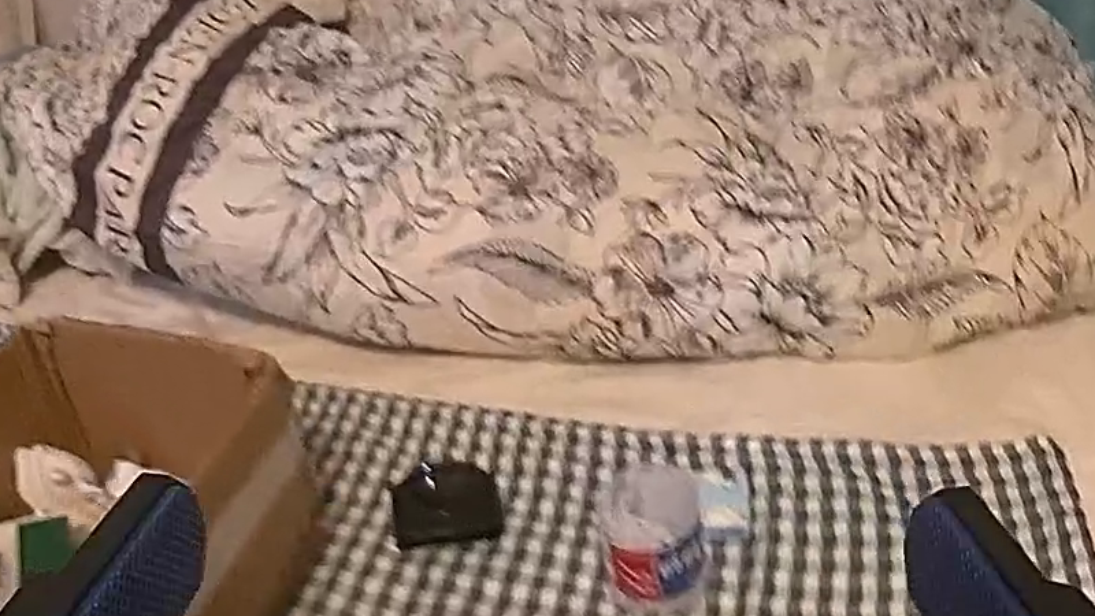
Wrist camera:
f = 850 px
Q1. In the image, should the cardboard box @ column 244, row 460 move up or down to reach the red-blue label?
A1. Down.

Q2. Given that the cardboard box @ column 244, row 460 won't move, must the red-blue label go left or right to reach it?
A2. Left.

Q3. Which side of the image would the red-blue label move toward on its way to the small black case @ column 442, row 505, the left or the right?
A3. Left.

Q4. Would a person carrying the small blue-white packet over to the cardboard box @ column 244, row 460 have to move it toward the right or the left side of the photo?
A4. Left.

